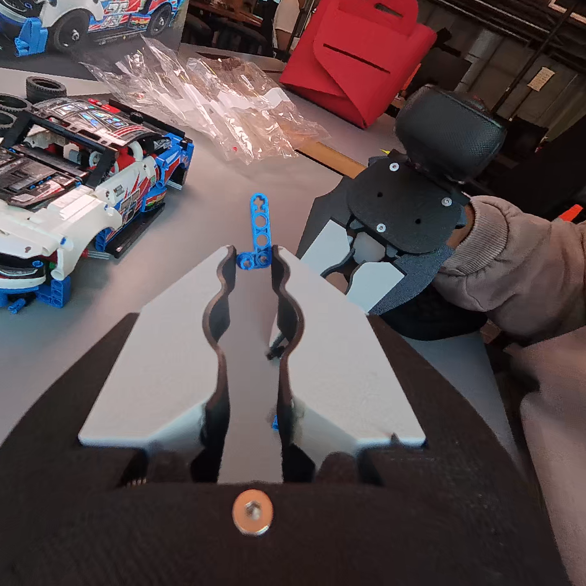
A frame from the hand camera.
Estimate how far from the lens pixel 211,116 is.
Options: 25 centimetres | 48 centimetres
48 centimetres

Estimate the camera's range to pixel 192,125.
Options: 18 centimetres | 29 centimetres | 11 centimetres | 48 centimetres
48 centimetres

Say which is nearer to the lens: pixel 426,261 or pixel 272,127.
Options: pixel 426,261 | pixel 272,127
pixel 426,261

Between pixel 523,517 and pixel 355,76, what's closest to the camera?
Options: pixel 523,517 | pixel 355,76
pixel 523,517

